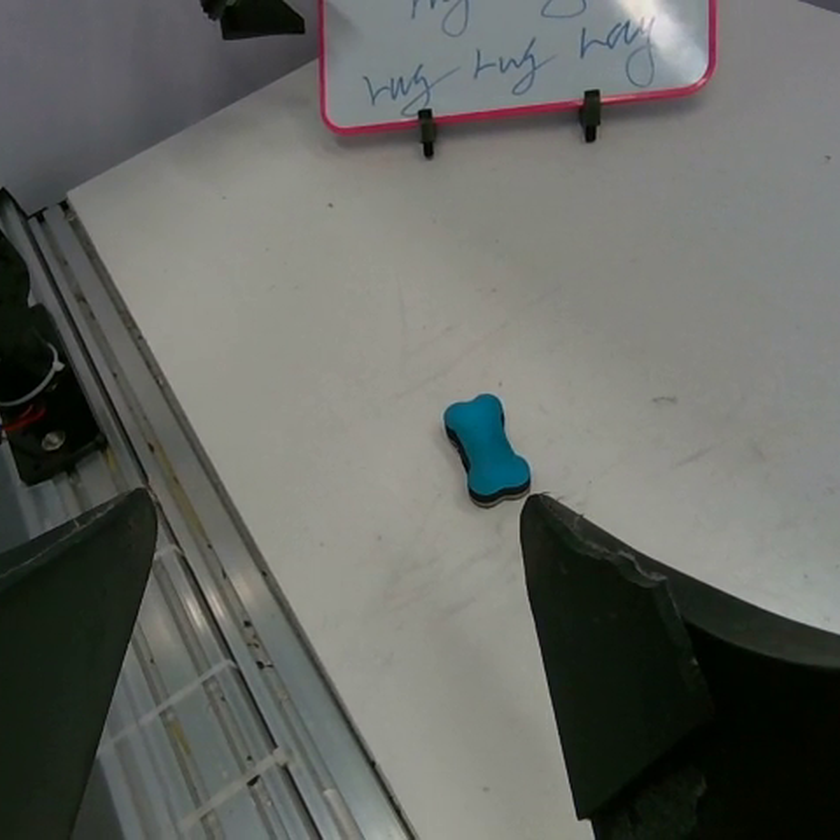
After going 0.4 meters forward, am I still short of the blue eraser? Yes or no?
No.
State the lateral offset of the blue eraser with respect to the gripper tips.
The side-to-side move that centers the gripper on the blue eraser is 0.086 meters to the right.
